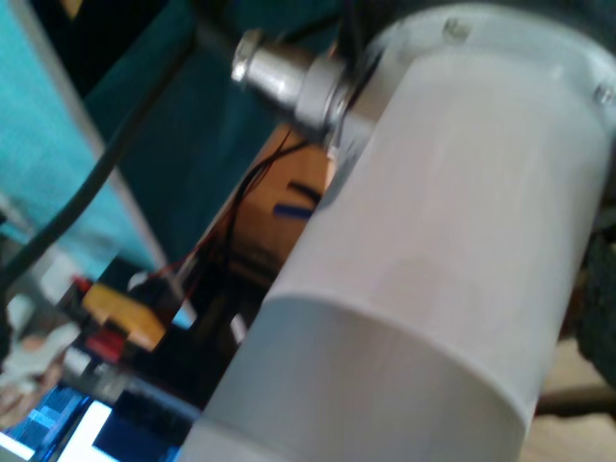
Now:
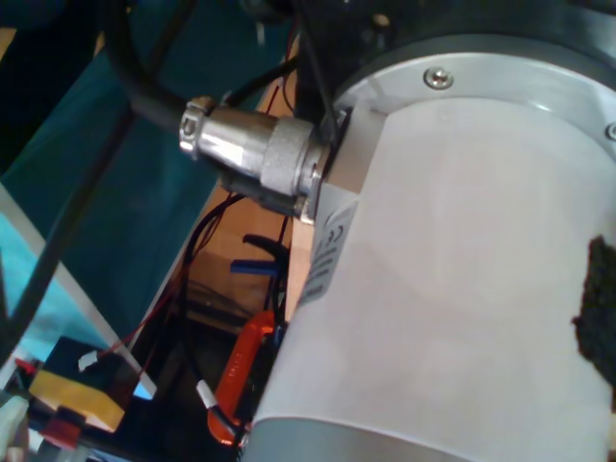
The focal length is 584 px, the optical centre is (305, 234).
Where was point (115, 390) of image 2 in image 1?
[158, 310]
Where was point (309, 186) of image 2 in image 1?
[335, 120]
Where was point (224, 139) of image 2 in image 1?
[269, 69]
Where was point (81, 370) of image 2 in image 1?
[130, 289]
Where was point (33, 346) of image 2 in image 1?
[89, 265]
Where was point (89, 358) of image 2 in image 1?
[139, 277]
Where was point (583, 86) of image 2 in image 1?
[578, 48]
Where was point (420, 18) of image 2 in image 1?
out of view
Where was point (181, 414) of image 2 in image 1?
[217, 357]
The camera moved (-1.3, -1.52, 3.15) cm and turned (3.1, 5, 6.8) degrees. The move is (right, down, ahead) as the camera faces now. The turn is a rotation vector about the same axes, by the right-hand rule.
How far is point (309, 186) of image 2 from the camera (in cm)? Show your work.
Match in image 1: (335, 120)
Lens distortion: small
With the camera's turn undone = (335, 120) rotated by (-3.1, -5, -6.8) degrees = (272, 153)
Shift in x = 272 - 309 = -37 px
Pixels from centre = 272 - 305 = -33 px
Depth = (focal length * move right - pixels from centre * move ahead) / shift = (584 * (-1.3) - (-33) * 3.15) / (-37) = (-759.2 - (-103.95)) / (-37) = -655.25 / (-37) = 17.7 cm
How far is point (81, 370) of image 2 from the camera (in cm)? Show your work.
Match in image 1: (130, 289)
Lens distortion: small
With the camera's turn undone = (130, 289) rotated by (-3.1, -5, -6.8) degrees = (81, 347)
Shift in y = 347 - 370 = -23 px
Pixels from centre = 347 - 234 = 113 px
Depth = (focal length * move down - pixels from centre * move ahead) / shift = (584 * (-1.52) - 113 * 3.15) / (-23) = (-887.68 - 355.95) / (-23) = -1243.63 / (-23) = 54.1 cm
